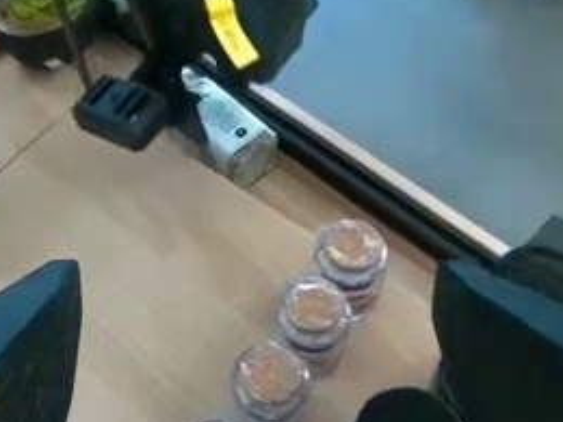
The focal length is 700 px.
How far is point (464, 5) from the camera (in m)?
1.739
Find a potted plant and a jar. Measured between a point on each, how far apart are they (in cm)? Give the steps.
Potted plant: pixel (16, 11), depth ≈ 57.5 cm
Jar: pixel (315, 310), depth ≈ 36.2 cm
Gap across the image ≈ 29.2 cm
Depth gap = 57.5 − 36.2 = 21.3 cm
Distance = √(gap across the image² + depth gap²) = √(29.2² + 21.3²) = 36.1 cm
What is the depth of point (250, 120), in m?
0.522
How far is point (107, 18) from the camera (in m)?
0.639
